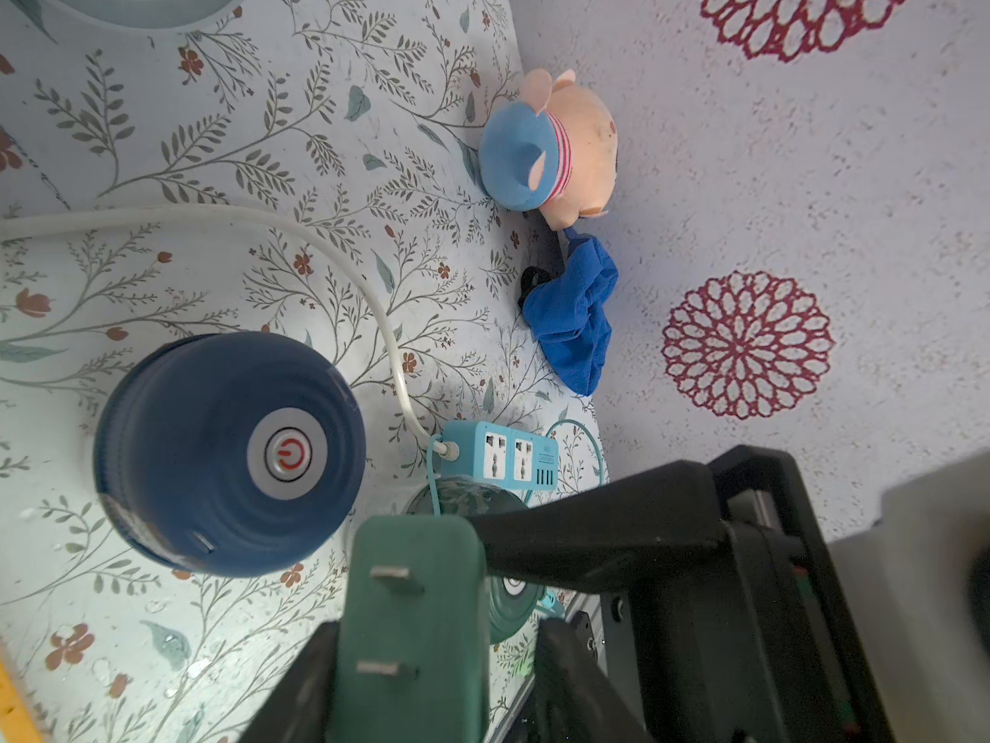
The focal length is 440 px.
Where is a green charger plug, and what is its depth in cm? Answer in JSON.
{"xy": [411, 651], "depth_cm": 7.7}
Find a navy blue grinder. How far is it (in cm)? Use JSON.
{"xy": [229, 450], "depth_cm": 13.8}
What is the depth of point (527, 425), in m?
0.449
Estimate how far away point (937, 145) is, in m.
0.386
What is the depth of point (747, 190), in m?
0.474
